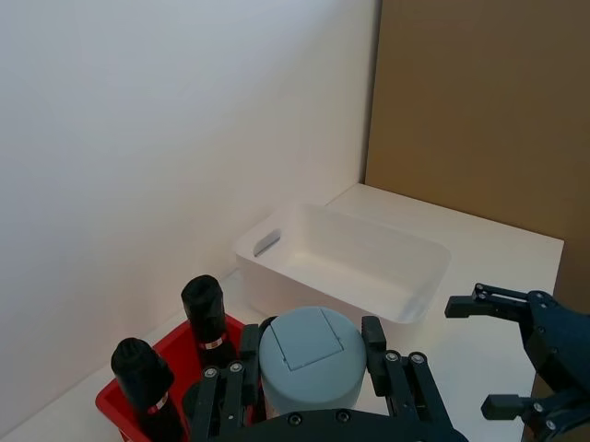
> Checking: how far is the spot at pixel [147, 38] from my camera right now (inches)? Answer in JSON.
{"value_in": 16.8}
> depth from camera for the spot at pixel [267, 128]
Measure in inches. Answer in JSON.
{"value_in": 25.7}
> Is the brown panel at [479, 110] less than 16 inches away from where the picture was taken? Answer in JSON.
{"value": false}
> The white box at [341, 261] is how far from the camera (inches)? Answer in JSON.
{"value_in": 26.8}
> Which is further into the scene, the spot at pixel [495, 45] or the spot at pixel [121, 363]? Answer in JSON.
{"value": "spot at pixel [495, 45]"}
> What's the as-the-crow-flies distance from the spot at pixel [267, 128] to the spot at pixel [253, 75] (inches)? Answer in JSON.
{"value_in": 3.9}
